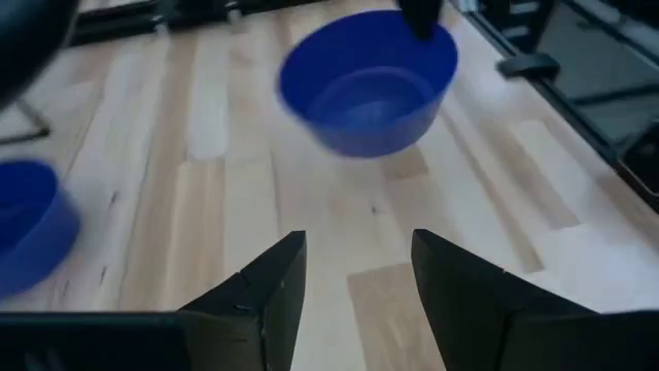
Verify: the spot at pixel (88, 273) has smaller depth from the camera than the spot at pixel (237, 111). Answer: yes
Report the depth value at the spot at pixel (446, 139). Use centimeters. Just the number. Answer: 31.6
From where this photo was taken, how far away is the spot at pixel (501, 338), in centimeters? Just the number. Answer: 6.1
How far off is the spot at pixel (117, 156) from whoever took this picture, in centimeters? Just the number. Answer: 34.2
Kindly provide the distance between the spot at pixel (446, 139) and the spot at pixel (117, 156). Use centimeters. Just the number. Answer: 33.2
I need the actual distance from the spot at pixel (105, 249) to the spot at pixel (237, 111), not the on-screen one. Use centimeters. Just the number. Answer: 18.6
